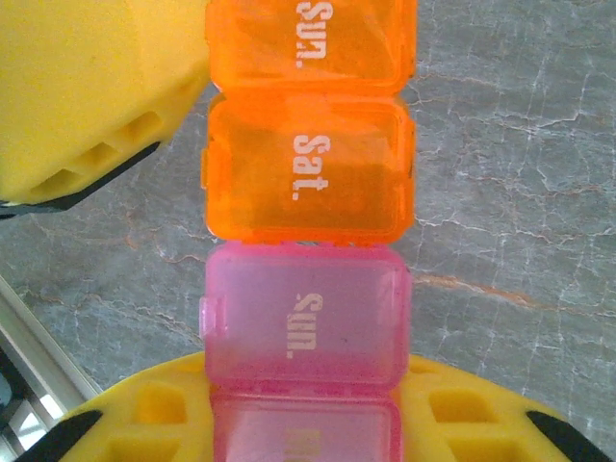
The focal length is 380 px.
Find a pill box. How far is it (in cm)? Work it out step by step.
Location: (302, 167)
Edge pixels: (203, 168), (411, 168)
Span in pixels = 411 - 203 = 208 px
Physical span: about 4.0 cm
Depth = focal length * physical span / span in pixels = 380 * 4.0 / 208 = 7.3 cm
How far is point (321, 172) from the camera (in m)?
0.071
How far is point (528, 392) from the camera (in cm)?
17.1
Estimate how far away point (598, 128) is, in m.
0.180
